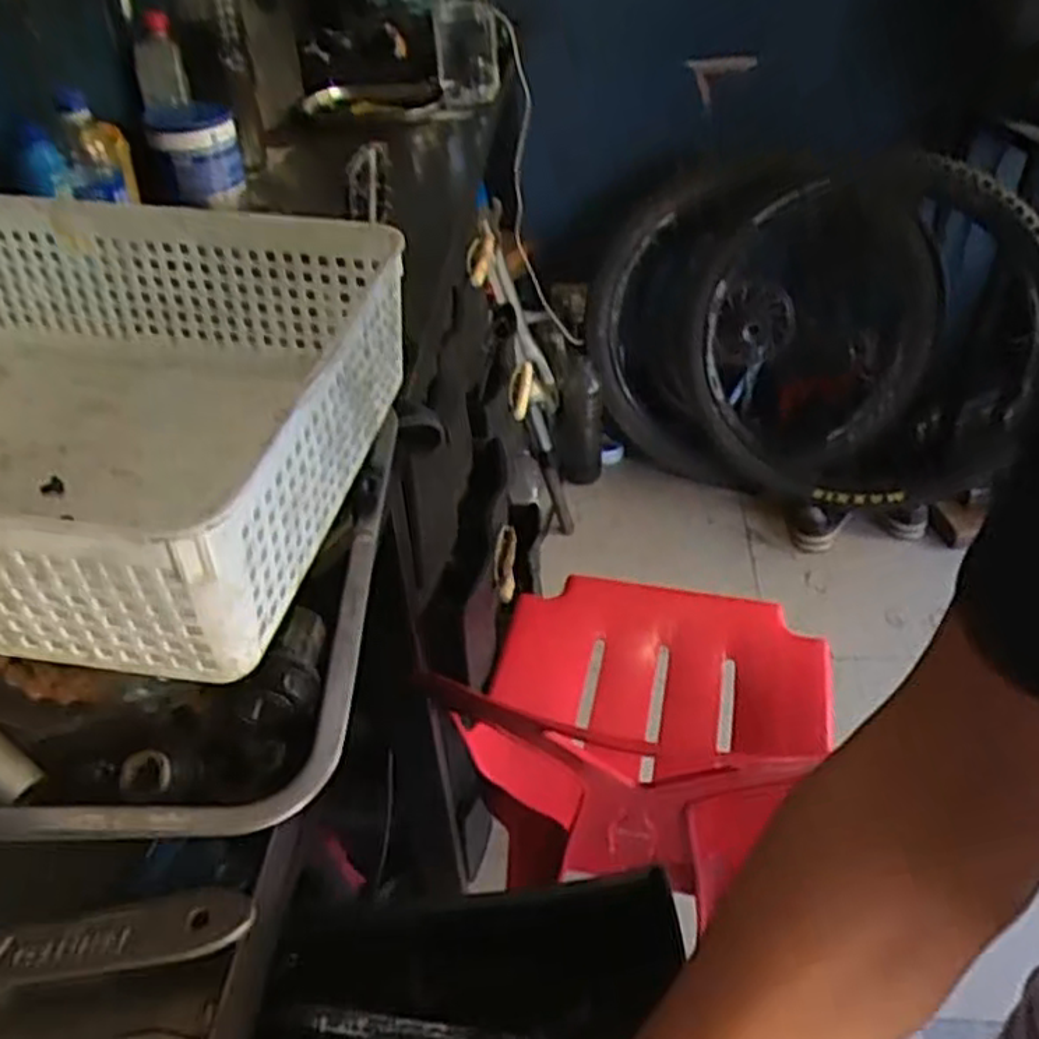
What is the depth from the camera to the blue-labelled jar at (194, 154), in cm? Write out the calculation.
Opposite edges: (194, 101), (194, 206)
Actual span across the line of sight ≈ 12.8 cm
Span in pixels = 206 - 101 = 105 px
Focal length ≈ 880 px
Depth = focal length × actual span / span in pixels = 880 × 12.8 / 105 = 107.3 cm
